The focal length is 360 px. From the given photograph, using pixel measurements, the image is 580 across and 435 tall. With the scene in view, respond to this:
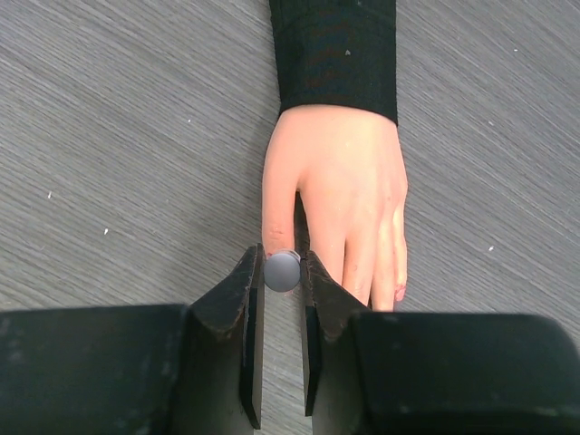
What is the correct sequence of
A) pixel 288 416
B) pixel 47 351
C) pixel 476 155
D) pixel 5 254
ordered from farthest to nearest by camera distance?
pixel 476 155 → pixel 288 416 → pixel 5 254 → pixel 47 351

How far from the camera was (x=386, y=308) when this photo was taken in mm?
209

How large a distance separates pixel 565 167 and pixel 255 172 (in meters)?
0.236

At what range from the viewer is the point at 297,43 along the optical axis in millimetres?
186

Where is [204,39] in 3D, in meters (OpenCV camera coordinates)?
(-0.053, -0.107, 0.213)

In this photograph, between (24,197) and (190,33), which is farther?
(190,33)

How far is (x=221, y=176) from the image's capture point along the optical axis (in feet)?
0.686

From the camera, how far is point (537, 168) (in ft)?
0.856

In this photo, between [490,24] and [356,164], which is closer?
[356,164]

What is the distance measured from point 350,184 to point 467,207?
11.2cm

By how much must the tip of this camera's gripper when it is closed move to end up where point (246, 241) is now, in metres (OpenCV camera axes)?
(-0.024, -0.004, 0.060)

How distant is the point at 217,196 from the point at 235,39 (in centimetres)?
9.8

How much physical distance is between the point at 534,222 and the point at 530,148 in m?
0.055

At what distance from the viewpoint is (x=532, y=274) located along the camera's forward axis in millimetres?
253

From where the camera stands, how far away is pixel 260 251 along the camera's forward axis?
0.146 metres

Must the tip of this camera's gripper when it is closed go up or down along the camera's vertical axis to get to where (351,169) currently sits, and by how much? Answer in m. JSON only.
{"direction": "up", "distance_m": 0.043}

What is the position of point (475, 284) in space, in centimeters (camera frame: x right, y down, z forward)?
(12.6, 4.6, 24.2)

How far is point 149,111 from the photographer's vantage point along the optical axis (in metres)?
0.202

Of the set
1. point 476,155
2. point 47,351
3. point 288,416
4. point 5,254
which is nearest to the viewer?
point 47,351

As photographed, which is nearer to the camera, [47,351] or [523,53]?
[47,351]

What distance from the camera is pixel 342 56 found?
0.592 feet

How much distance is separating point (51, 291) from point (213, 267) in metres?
0.084

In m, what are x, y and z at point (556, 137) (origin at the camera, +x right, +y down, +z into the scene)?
(0.202, -0.061, 0.267)

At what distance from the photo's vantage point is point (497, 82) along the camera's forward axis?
0.847 feet

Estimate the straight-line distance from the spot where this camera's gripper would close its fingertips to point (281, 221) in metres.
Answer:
0.039

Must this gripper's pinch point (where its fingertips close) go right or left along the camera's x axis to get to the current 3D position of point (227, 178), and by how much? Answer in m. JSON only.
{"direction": "left", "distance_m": 0.035}

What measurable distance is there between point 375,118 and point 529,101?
0.158 m
